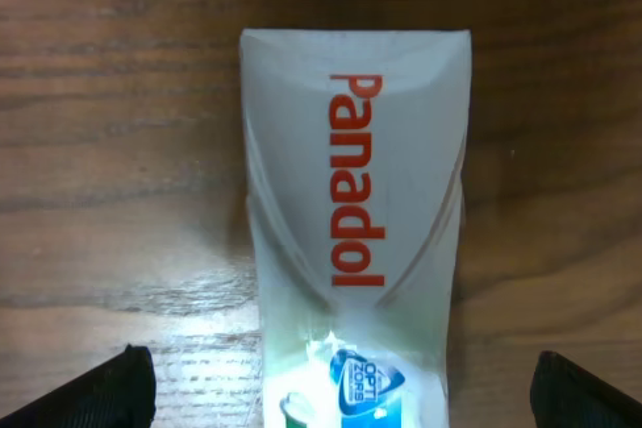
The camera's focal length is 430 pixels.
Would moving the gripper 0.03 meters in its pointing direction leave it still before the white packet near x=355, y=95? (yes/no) No
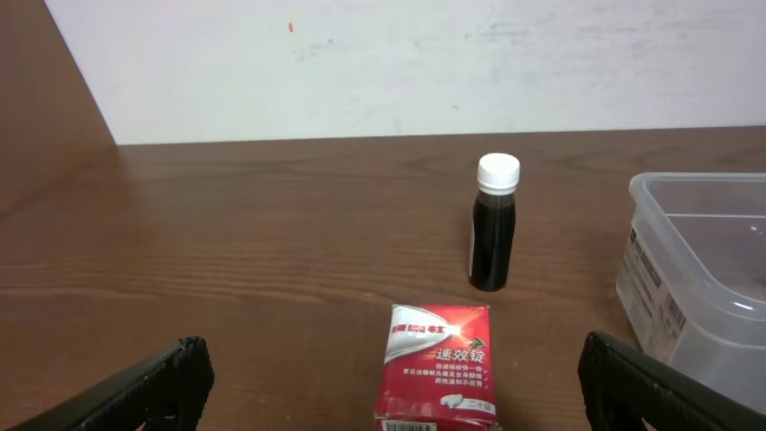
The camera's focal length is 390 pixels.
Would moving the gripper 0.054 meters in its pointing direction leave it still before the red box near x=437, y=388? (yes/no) Yes
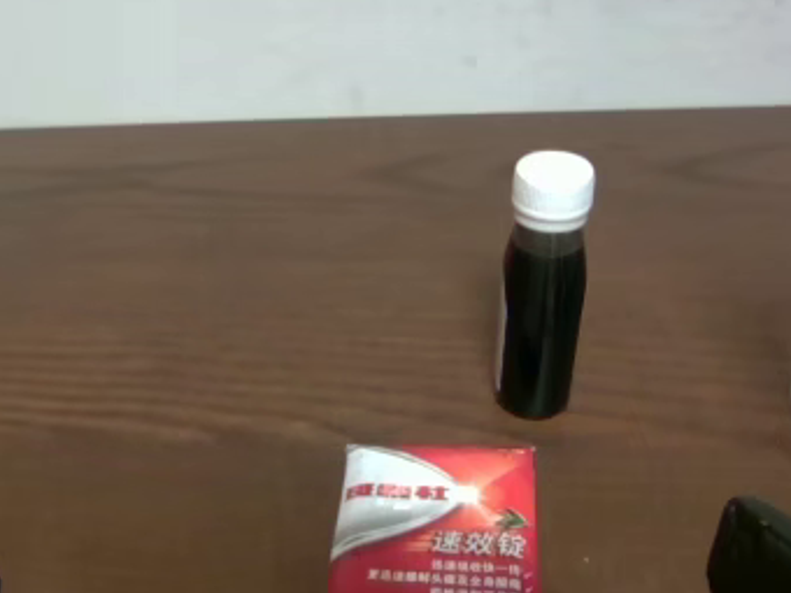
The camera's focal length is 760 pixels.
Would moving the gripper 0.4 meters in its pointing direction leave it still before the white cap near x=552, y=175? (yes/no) No
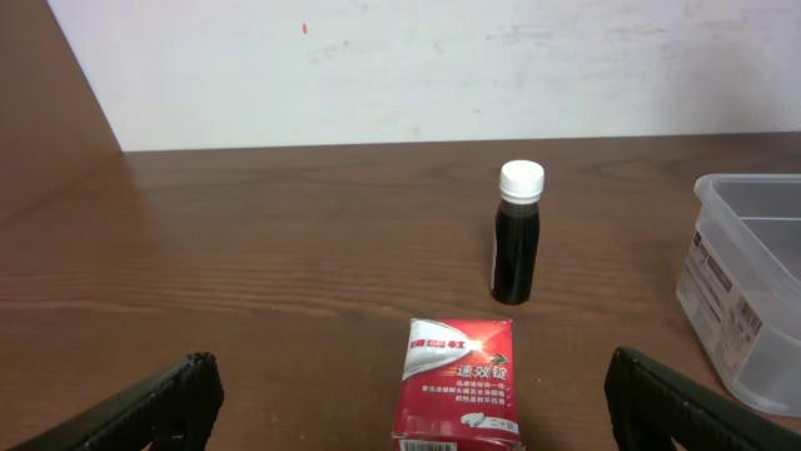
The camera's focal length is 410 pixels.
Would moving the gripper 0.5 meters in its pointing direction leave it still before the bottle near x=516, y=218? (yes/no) No
